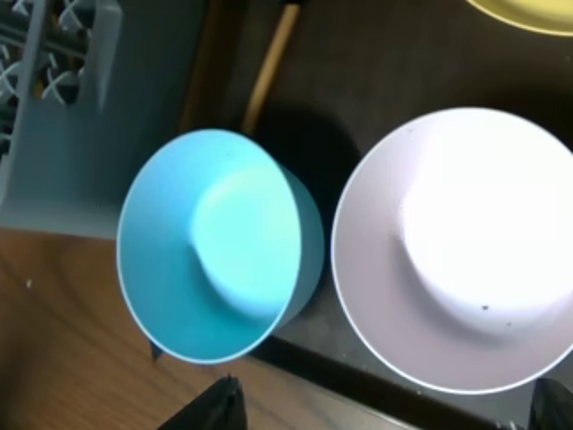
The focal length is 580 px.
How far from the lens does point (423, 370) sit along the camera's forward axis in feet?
0.80

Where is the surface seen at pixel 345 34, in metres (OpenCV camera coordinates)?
(0.034, -0.101, 0.321)

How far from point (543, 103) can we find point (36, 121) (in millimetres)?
254

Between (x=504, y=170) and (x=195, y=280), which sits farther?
(x=195, y=280)

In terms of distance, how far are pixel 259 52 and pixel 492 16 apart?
0.462 ft

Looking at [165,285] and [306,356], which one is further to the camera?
[165,285]

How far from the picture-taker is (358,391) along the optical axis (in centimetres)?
30.2

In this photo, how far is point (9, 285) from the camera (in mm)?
463

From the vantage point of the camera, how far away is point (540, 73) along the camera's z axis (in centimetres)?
26.2

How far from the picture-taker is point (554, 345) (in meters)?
0.22

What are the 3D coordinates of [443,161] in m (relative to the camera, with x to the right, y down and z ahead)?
(0.075, -0.025, 0.265)

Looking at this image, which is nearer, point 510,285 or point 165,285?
point 510,285

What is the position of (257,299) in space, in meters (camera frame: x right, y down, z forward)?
(-0.015, 0.049, 0.340)

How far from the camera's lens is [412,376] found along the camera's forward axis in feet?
0.79

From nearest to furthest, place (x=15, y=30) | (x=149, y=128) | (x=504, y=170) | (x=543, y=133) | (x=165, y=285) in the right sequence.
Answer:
(x=543, y=133) < (x=504, y=170) < (x=165, y=285) < (x=149, y=128) < (x=15, y=30)

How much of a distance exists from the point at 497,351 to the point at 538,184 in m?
0.08

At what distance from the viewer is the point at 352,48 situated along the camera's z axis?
31.9 centimetres

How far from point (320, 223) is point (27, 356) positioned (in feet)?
0.86

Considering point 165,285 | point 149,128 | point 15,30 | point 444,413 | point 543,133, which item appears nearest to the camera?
point 543,133

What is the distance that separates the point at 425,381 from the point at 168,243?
179 mm

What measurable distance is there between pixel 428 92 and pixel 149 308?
0.626 feet

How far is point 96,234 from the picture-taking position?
1.227ft

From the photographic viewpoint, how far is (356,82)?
316 millimetres
